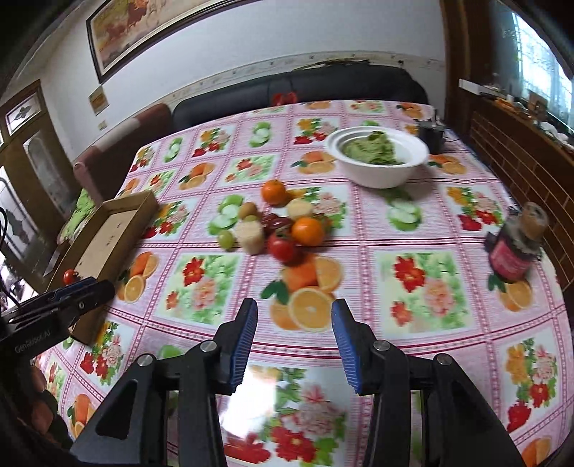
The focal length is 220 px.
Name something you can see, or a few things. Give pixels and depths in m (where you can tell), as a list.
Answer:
- tomato (282, 248): 0.220 m
- small dark jar (513, 244)
- brown armchair (118, 151): 1.044 m

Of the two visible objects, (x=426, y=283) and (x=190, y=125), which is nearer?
(x=426, y=283)

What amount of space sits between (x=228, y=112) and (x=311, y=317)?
1.563m

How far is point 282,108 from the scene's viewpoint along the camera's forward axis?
47.2 cm

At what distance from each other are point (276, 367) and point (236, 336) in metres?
0.107

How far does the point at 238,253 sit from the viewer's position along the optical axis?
26.3 centimetres

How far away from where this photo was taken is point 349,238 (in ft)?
0.817

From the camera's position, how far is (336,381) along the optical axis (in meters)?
0.150

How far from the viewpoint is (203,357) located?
0.067 meters

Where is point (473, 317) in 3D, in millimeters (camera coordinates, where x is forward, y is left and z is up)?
(154, -176, -68)

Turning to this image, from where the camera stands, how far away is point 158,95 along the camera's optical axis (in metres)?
1.365

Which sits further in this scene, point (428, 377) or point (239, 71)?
point (239, 71)

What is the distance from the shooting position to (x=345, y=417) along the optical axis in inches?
5.01

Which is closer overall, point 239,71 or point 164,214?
point 164,214

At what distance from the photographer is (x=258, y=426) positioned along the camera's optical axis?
13.1cm

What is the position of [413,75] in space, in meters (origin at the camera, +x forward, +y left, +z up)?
(0.996, -0.830, 1.181)

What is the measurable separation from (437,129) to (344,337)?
1.383 ft

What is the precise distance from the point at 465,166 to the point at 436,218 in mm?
184
